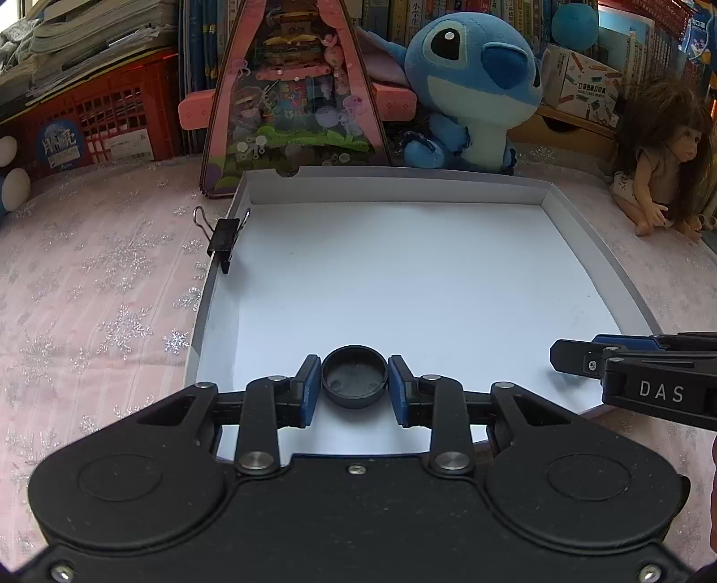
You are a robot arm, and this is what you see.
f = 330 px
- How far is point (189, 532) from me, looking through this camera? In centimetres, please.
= 3.8
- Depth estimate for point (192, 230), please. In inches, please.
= 10.0
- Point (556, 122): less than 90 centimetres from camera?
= yes
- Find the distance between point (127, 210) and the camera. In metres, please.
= 0.268
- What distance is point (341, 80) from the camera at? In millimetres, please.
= 244
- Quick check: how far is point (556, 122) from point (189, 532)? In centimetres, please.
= 52.6
